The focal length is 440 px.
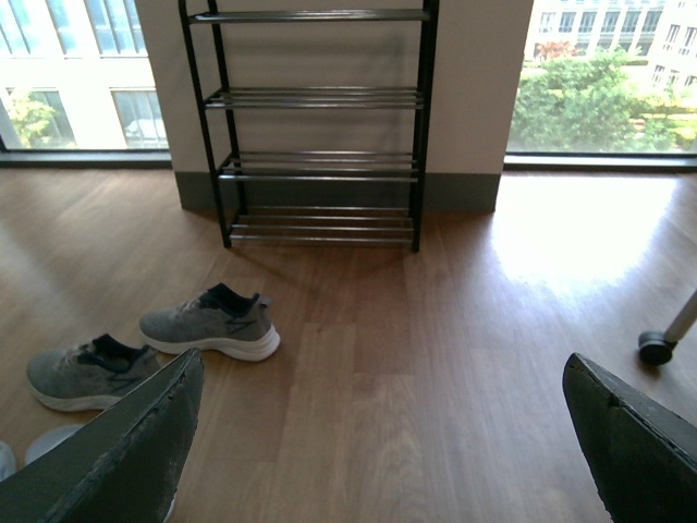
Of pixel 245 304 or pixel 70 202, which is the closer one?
pixel 245 304

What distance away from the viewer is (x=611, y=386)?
0.278 feet

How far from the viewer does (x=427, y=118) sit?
0.963 metres

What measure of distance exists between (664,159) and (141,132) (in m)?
1.935

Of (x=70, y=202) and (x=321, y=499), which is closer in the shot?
(x=321, y=499)

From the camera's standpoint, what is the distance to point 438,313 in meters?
0.892

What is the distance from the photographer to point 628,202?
1.338 metres

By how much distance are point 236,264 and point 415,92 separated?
0.612 m

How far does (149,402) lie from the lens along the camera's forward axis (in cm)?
7.8

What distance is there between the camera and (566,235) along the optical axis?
1166 mm

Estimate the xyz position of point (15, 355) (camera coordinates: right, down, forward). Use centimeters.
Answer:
(-61.7, 16.5, 79.6)

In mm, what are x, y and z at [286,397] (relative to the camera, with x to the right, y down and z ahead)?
(-103, 216, 718)

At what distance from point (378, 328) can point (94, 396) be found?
0.494 m

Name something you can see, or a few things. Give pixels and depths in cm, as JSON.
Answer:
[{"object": "dark wheel", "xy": [656, 345], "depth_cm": 77.3}]

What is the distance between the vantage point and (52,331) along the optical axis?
0.850 metres

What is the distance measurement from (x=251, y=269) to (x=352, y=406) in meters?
0.461

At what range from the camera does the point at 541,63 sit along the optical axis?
4.912 feet

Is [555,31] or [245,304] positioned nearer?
[245,304]
